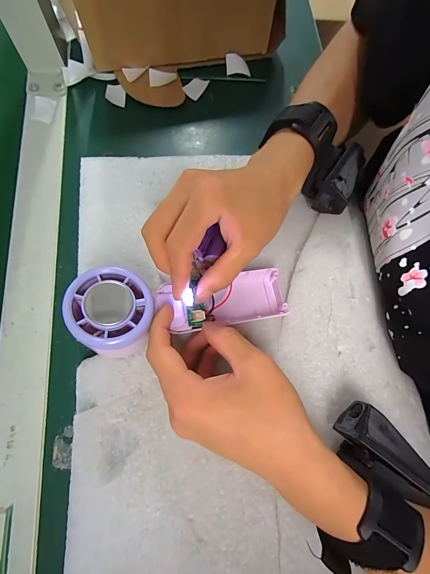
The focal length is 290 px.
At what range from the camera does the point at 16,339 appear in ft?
0.791

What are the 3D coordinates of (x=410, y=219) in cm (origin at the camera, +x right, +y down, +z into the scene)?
(13.9, -4.6, 20.5)

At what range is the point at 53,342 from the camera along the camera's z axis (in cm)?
24.3

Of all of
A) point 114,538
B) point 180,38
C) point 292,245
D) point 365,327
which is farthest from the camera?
point 180,38

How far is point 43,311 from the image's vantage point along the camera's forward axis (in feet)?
0.827

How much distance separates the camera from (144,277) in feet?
0.840

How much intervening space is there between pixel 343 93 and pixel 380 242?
0.453 feet

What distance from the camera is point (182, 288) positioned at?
0.201 metres

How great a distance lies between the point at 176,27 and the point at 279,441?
39.4 centimetres

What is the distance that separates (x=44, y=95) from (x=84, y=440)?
347mm

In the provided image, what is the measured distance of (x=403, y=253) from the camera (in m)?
0.209

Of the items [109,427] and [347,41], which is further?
[347,41]

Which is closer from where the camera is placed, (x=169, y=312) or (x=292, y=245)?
(x=169, y=312)

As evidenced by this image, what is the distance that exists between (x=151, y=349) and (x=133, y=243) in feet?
0.387

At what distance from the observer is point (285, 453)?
6.09 inches

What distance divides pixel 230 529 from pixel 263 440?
0.092m

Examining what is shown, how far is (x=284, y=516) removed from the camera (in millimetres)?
192

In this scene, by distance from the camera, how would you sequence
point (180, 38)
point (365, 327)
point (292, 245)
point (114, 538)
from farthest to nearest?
1. point (180, 38)
2. point (292, 245)
3. point (365, 327)
4. point (114, 538)

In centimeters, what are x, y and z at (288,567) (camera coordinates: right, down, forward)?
(5.1, 19.5, 18.2)

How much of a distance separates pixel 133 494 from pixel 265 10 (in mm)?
466

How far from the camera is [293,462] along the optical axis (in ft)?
0.507

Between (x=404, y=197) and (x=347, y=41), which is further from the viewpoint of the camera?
(x=347, y=41)

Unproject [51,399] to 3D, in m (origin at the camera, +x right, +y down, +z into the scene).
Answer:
(-0.131, 0.092, 0.227)
